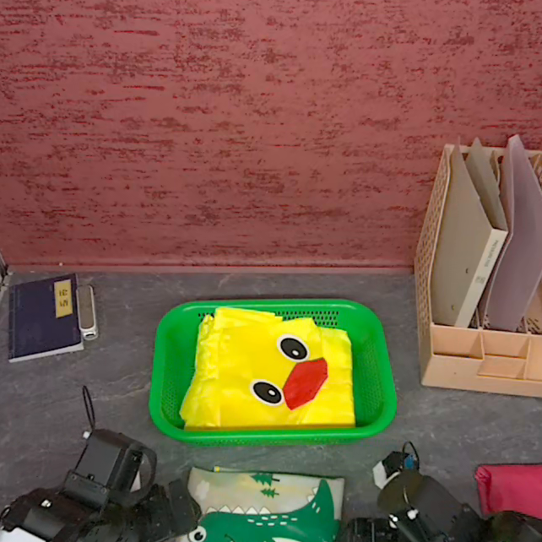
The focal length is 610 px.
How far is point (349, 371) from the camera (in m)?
1.043
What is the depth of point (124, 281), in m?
1.211
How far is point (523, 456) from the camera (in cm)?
98.0
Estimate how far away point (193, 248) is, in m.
1.233
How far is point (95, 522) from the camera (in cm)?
59.8
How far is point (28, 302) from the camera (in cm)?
116.5
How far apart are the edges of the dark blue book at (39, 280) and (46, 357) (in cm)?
17.7
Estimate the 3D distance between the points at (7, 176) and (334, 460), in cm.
76.2
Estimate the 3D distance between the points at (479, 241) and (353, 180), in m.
0.301
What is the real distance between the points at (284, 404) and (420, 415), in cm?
23.1
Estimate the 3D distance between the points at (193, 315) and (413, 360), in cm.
39.8
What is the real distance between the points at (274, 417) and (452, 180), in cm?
48.6
